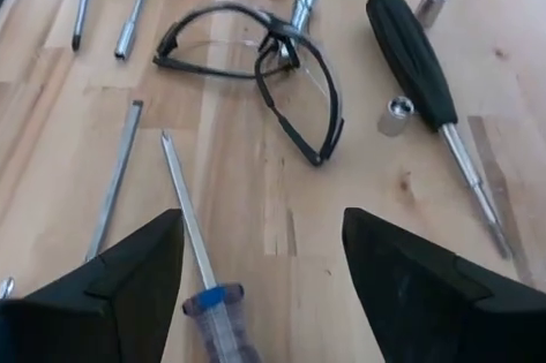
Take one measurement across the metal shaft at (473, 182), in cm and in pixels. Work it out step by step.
True size ≈ 8.2 cm
Endpoints: (445, 125), (510, 255)
Size in pixels = √((510 - 445)² + (255 - 125)²) = 145 px
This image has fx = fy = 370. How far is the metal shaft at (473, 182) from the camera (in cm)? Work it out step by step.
Depth = focal length × true size / size in pixels = 370 × 8.2 / 145 = 20.9 cm
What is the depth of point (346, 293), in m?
0.193
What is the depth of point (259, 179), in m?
0.228
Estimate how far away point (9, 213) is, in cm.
22.1
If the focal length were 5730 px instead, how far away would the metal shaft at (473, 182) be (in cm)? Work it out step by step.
Depth = focal length × true size / size in pixels = 5730 × 8.2 / 145 = 324.0 cm
